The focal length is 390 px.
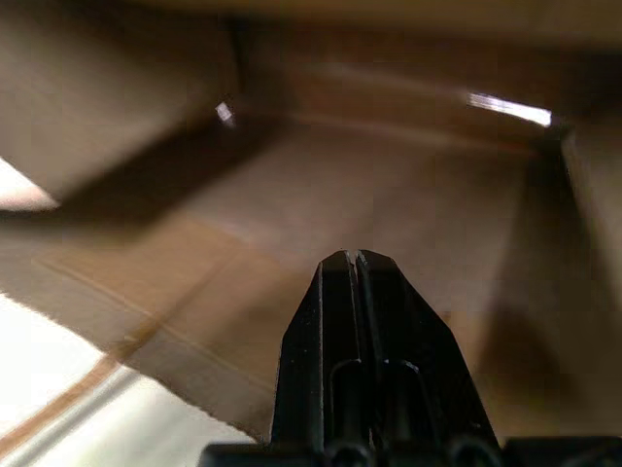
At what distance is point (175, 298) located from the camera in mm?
122

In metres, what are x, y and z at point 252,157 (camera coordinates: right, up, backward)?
(-0.027, 0.037, -0.183)

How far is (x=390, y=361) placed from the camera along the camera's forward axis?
2.42 inches

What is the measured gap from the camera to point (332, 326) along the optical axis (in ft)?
0.22

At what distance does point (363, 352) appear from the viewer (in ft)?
0.21

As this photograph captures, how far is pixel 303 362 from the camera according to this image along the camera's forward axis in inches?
2.49

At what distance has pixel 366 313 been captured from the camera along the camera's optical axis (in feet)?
0.23

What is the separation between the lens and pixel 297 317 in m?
0.07

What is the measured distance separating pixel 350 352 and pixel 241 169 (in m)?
0.13

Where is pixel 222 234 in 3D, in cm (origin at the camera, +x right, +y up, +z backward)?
(-3.3, 0.0, -14.9)

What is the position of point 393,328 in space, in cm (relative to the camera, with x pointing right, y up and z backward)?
(1.5, -1.6, -6.6)

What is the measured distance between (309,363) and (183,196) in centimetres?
11.9

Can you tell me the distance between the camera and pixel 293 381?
61 mm

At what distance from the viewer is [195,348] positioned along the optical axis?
10.6 centimetres
